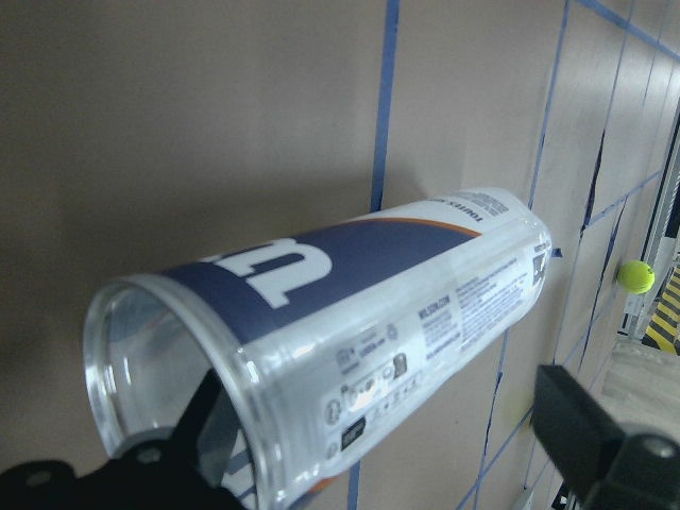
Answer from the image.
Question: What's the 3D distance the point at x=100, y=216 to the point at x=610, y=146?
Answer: About 65 cm

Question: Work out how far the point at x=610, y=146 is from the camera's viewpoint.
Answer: About 64 cm

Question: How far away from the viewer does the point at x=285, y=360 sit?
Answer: About 11 cm

